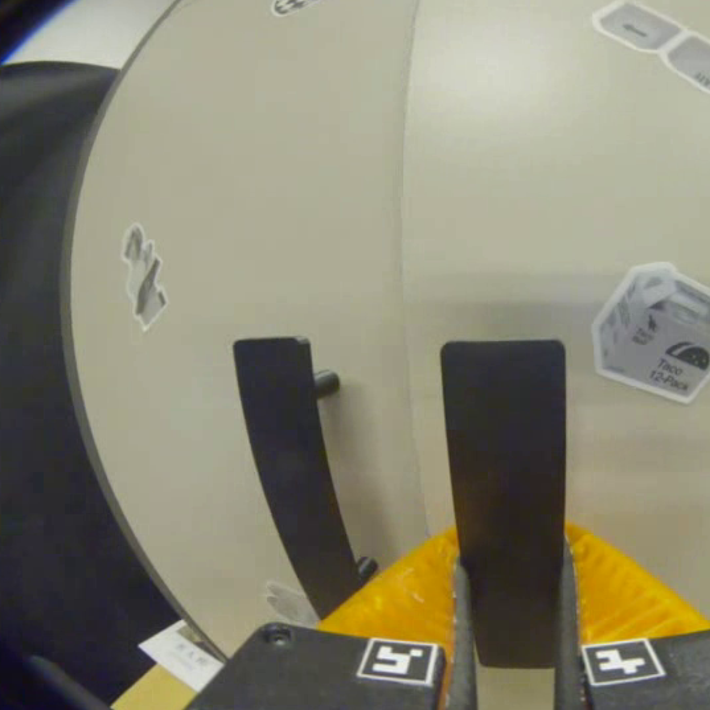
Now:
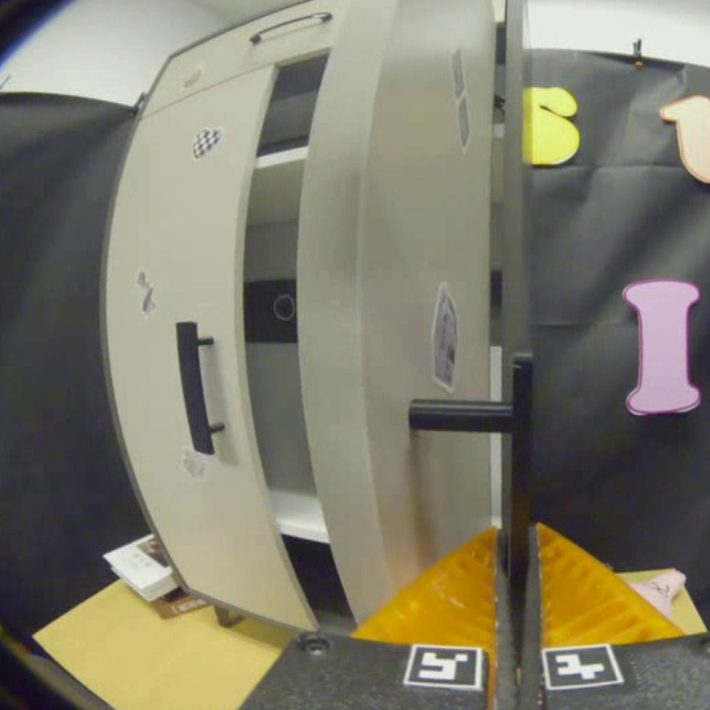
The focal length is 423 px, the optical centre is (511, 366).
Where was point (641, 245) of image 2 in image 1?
out of view
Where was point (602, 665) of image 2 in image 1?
on the gripper
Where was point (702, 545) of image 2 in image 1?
out of view
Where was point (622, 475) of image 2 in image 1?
out of view
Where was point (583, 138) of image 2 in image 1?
out of view
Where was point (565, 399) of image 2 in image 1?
out of view
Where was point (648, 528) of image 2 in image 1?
out of view
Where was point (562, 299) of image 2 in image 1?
out of view
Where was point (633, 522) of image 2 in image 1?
out of view
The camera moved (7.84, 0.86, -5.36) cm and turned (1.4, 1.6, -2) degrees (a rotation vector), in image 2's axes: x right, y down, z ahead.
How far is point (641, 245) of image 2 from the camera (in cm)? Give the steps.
Same point in image 1: out of view, so can't triangulate
Estimated depth ≈ 23.9 cm
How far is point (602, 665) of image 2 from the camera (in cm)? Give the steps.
Same point in image 1: it moves with the camera, so can't triangulate
Estimated depth ≈ 4.9 cm
